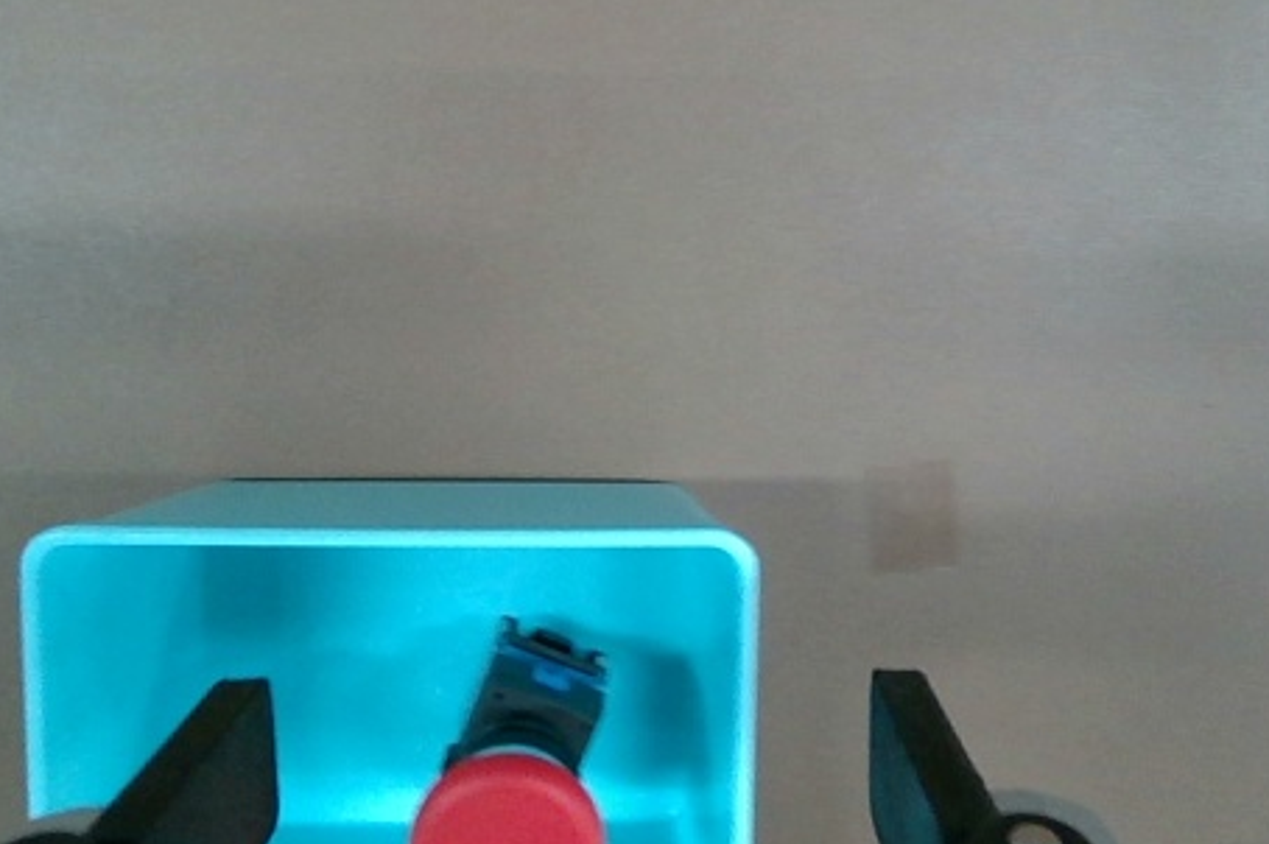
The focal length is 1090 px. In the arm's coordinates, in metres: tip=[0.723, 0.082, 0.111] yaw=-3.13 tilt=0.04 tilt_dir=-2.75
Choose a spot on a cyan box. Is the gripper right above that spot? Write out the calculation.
Cyan box: at (361, 593)
Spot straight below the gripper: (592, 502)
Error right in the picture ≈ -0.060 m
Error up in the picture ≈ -0.022 m
Picture right, in the arm's axes = (cos(yaw), sin(yaw)) = (cos(-3.13), sin(-3.13)) = (-1.000, -0.012)
Picture up, in the arm's axes = (-sin(yaw), cos(yaw)) = (0.012, -1.000)
Move = error right × picture right + error up × picture up = -0.060 × (-1.000, -0.012) + (-0.022) × (0.012, -1.000) = (0.060, 0.023) m
Goal = tip + move = (0.723, 0.082) + (0.060, 0.023) = (0.783, 0.105) m
Length of the move = √(0.060² + 0.023²) = 0.064 m
Lined up (within 0.02 m)? 0.064 ≥ 0.02, so no
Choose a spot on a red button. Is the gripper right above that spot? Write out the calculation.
Red button: at (510, 831)
Spot straight below the gripper: (592, 502)
Error right in the picture ≈ -0.015 m
Error up in the picture ≈ -0.043 m
Picture right, in the arm's axes = (cos(yaw), sin(yaw)) = (cos(-3.13), sin(-3.13)) = (-1.000, -0.012)
Picture up, in the arm's axes = (-sin(yaw), cos(yaw)) = (0.012, -1.000)
Move = error right × picture right + error up × picture up = -0.015 × (-1.000, -0.012) + (-0.043) × (0.012, -1.000) = (0.014, 0.043) m
Goal = tip + move = (0.723, 0.082) + (0.014, 0.043) = (0.737, 0.125) m
Length of the move = √(0.014² + 0.043²) = 0.045 m
Lined up (within 0.02 m)? 0.045 ≥ 0.02, so no
